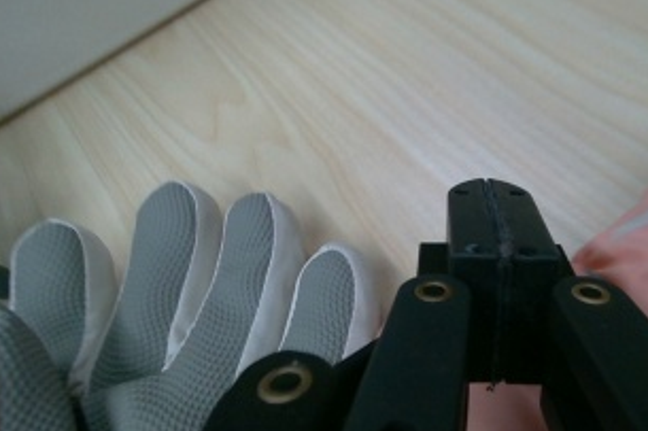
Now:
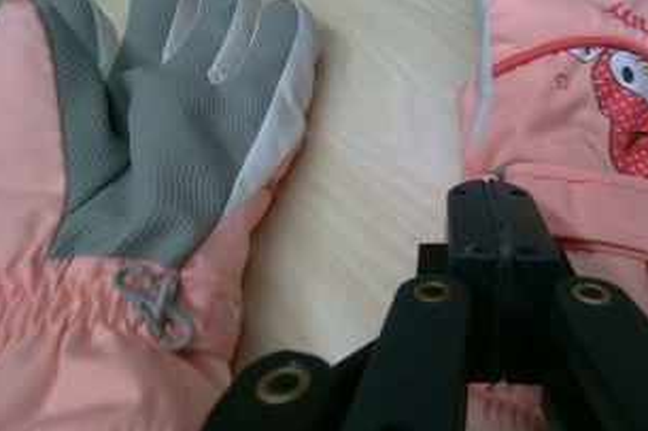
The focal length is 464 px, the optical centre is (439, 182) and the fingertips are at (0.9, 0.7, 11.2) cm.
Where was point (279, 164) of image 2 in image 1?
out of view
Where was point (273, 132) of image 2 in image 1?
out of view
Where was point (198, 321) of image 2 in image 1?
out of view
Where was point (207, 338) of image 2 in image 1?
out of view
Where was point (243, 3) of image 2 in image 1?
[278, 252]
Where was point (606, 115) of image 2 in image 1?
out of view
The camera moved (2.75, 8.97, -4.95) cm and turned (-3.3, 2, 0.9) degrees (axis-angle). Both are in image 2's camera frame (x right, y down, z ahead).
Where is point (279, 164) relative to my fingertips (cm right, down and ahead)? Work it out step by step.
Match in image 1: out of view, so can't triangulate
Depth by eye ≈ 16.2 cm
Right of the camera = (x - centre x) × depth / focal length = (279 - 439) × 16.2 / 464 = -5.6 cm
Down from the camera = (y - centre y) × depth / focal length = (164 - 182) × 16.2 / 464 = -0.6 cm
From the fingertips = (right, down, depth) - fingertips = (-5.6, -0.6, 16.2) - (0.9, 0.7, 11.2) = (-6.5, -1.3, 5.0) cm
Between the fingers? no
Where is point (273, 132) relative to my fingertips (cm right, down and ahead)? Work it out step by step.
Match in image 1: out of view, so can't triangulate
Depth by eye ≈ 16.3 cm
Right of the camera = (x - centre x) × depth / focal length = (273 - 439) × 16.3 / 464 = -5.8 cm
Down from the camera = (y - centre y) × depth / focal length = (132 - 182) × 16.3 / 464 = -1.8 cm
From the fingertips = (right, down, depth) - fingertips = (-5.8, -1.8, 16.3) - (0.9, 0.7, 11.2) = (-6.7, -2.5, 5.1) cm
Between the fingers? no
